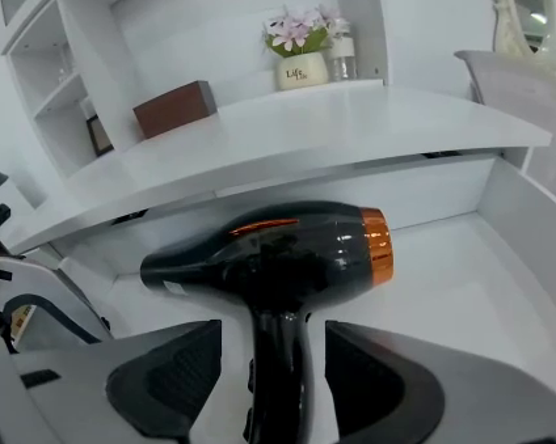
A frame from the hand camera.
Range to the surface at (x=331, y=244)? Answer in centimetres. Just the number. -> 11.7
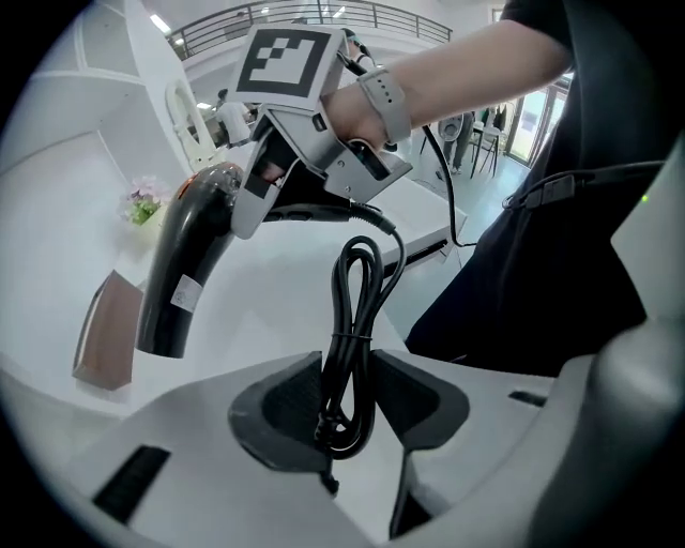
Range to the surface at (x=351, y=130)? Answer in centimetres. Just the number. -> 10.2
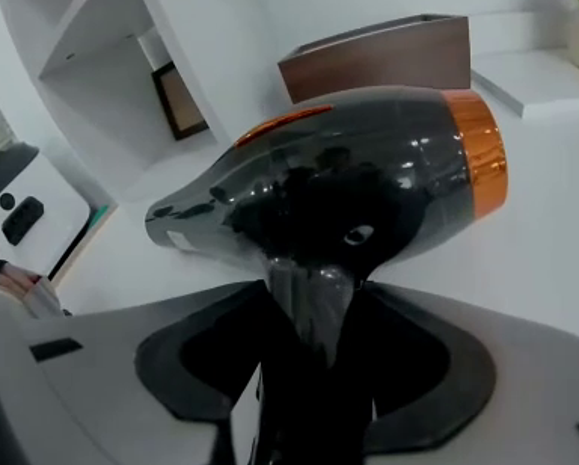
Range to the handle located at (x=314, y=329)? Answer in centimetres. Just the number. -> 10.0
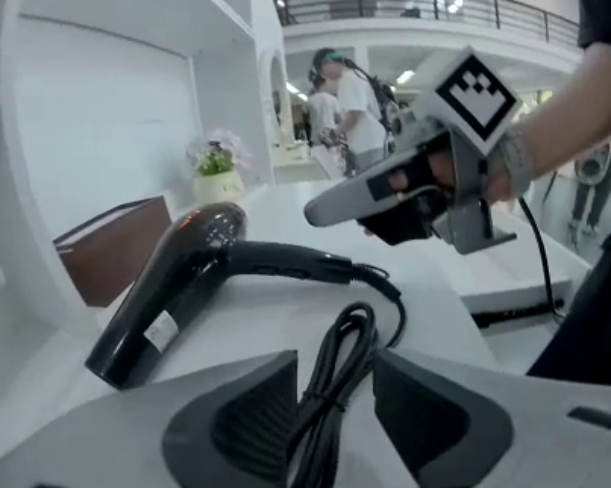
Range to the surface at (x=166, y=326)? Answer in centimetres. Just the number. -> 17.4
